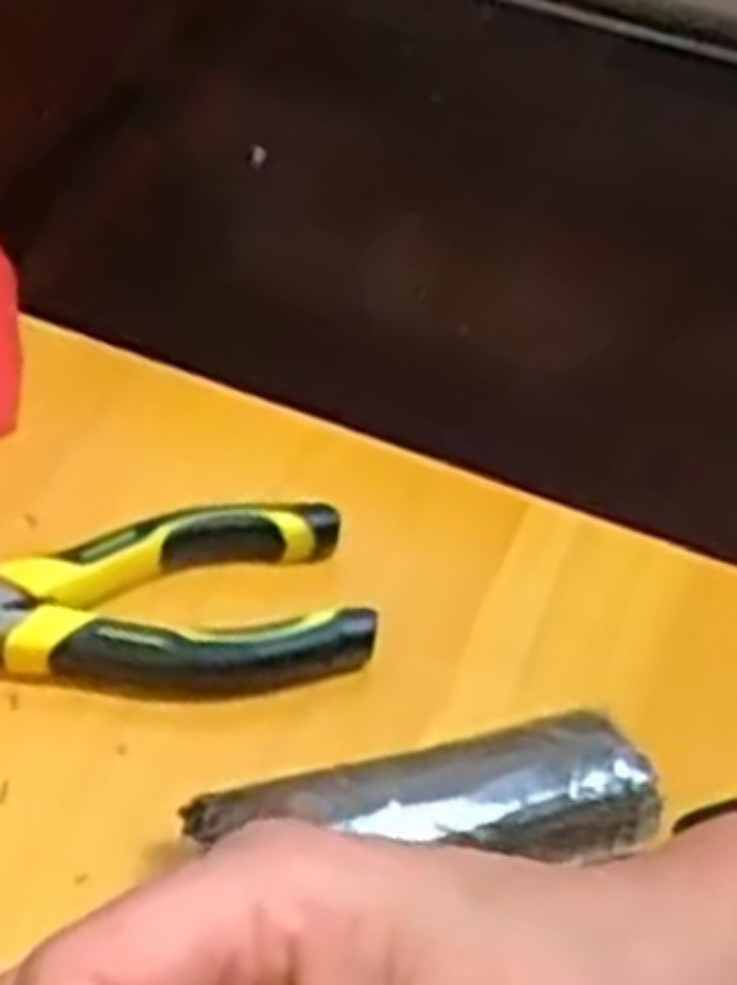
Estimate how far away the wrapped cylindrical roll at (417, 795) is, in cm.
39.2
